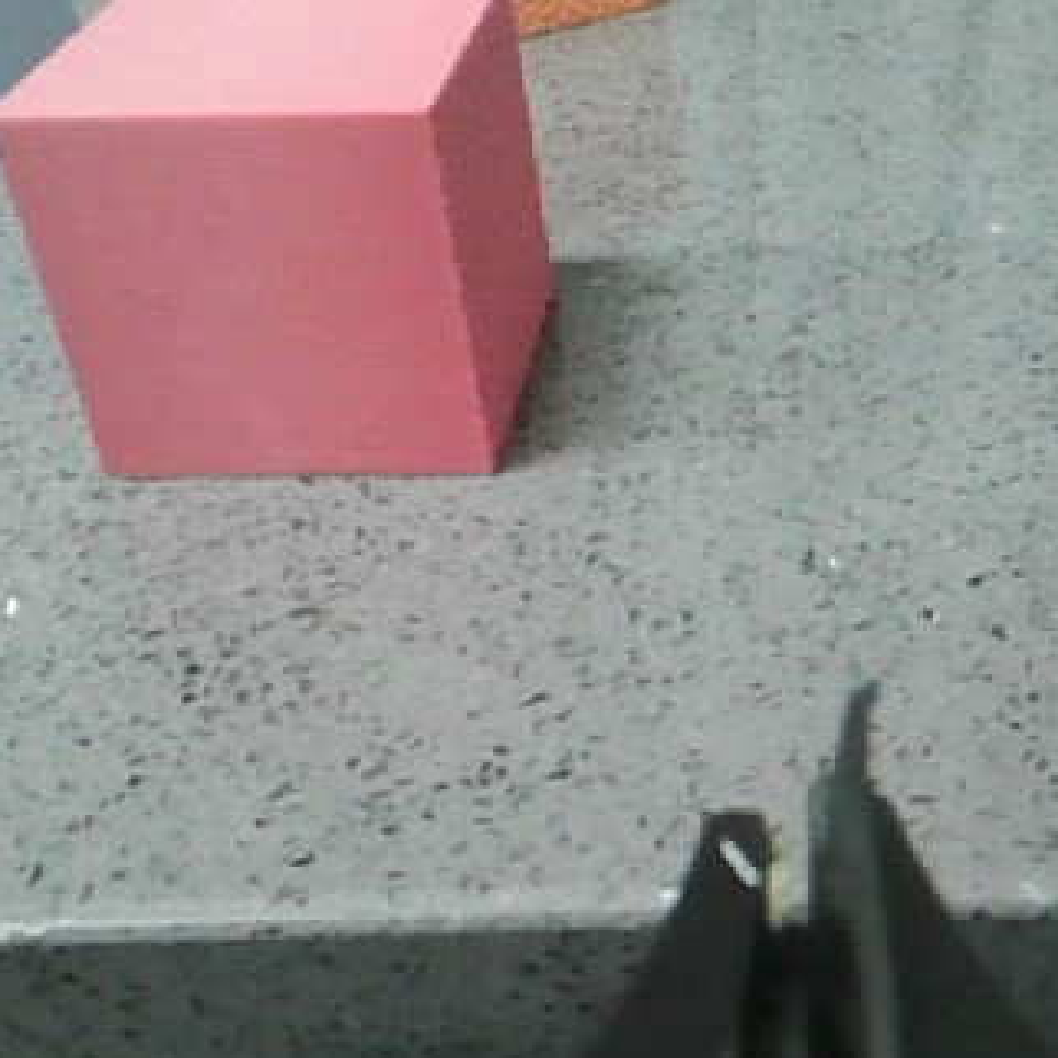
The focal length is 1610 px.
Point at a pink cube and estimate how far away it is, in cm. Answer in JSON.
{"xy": [274, 182], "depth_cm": 22.5}
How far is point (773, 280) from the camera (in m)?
0.301
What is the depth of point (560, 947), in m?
0.182
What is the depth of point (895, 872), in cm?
10.0
